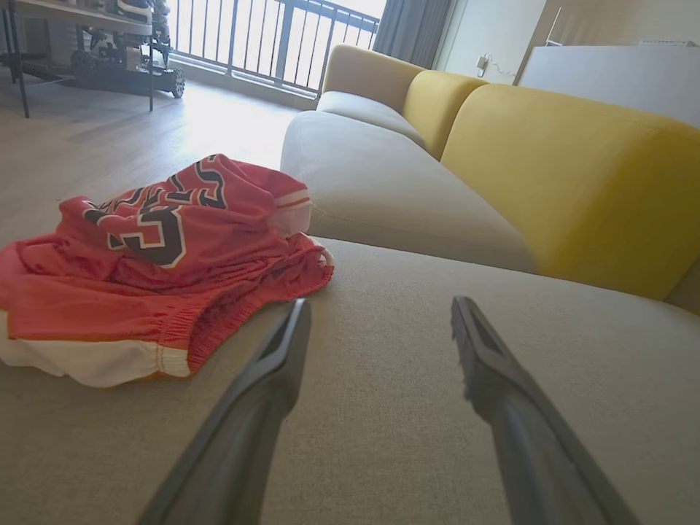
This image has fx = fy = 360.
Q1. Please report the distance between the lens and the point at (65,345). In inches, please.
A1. roughly 8.1 inches

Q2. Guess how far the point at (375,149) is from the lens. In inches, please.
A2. roughly 45.0 inches

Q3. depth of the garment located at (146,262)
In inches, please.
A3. roughly 11.1 inches

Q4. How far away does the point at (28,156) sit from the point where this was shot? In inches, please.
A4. roughly 53.0 inches

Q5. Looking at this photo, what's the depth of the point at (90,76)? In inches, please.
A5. roughly 92.9 inches

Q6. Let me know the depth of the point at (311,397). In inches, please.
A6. roughly 9.9 inches

